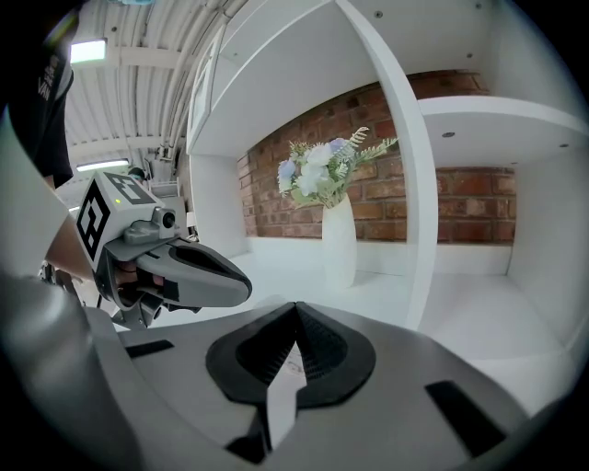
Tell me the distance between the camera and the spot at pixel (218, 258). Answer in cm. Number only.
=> 14.7
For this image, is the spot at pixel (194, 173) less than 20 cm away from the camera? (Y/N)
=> N.
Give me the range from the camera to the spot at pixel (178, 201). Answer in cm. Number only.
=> 200.4
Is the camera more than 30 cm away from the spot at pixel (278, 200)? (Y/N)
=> Y.
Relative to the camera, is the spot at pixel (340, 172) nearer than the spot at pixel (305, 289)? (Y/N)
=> Y.
